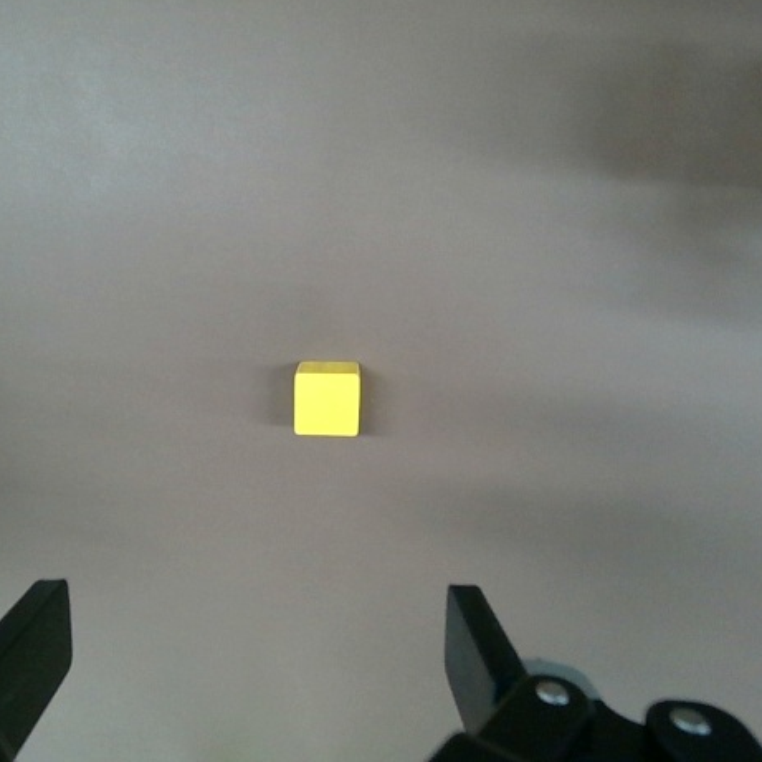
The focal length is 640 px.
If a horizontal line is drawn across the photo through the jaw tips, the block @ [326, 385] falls above it.
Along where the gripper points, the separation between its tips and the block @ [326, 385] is 319 mm.
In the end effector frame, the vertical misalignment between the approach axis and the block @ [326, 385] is 9 mm up.
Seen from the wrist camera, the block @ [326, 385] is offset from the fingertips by 29 mm right.
